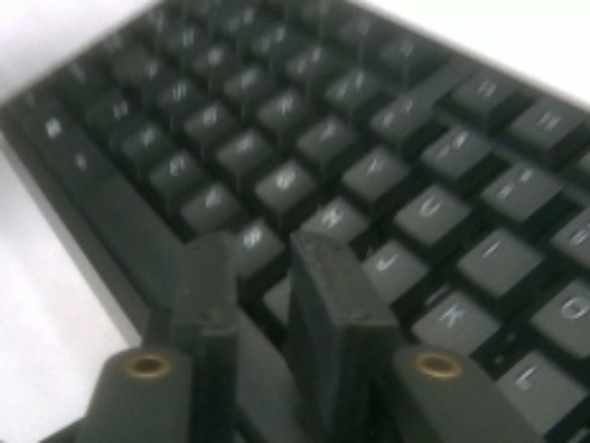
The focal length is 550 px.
Between the spot at (158, 49) and the spot at (466, 398), the nearer to the camera turns out to be the spot at (466, 398).
The direct distance between the spot at (448, 62) and the spot at (158, 49) works out to 4 in.
Along the camera's viewing axis, the spot at (436, 266) is 5 in out.
Looking through the camera, the spot at (565, 395) is about 4 in away.
Of the spot at (448, 62) and the spot at (555, 47), the camera is closer to the spot at (448, 62).
